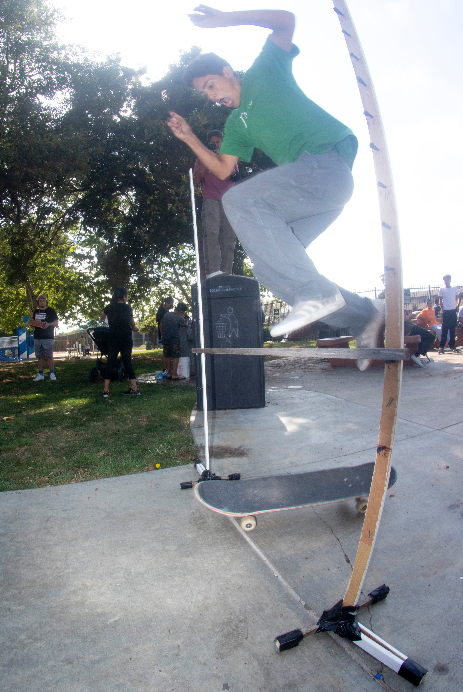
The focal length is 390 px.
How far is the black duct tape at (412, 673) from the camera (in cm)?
129.4
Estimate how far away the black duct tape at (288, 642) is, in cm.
144.1
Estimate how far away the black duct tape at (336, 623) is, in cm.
147.9
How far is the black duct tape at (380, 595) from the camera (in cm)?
166.2
